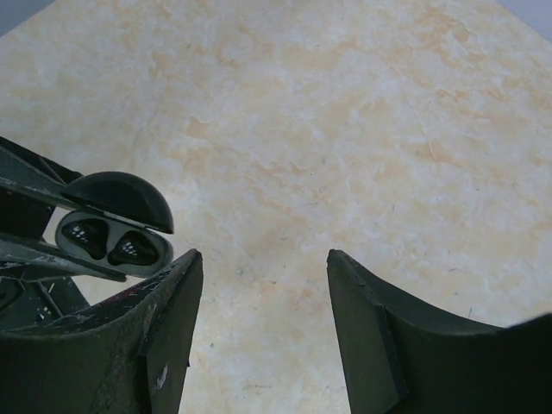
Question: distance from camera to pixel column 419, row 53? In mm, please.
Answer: I'd say 476 mm.

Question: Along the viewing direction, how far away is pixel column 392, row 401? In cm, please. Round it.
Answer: The depth is 7 cm.

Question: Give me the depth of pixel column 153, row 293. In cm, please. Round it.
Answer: I'd say 9 cm.

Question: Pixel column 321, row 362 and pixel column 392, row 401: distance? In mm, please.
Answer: Close to 336 mm.

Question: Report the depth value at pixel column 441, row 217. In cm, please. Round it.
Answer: That's 42 cm.

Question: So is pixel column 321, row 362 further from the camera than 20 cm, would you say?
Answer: yes

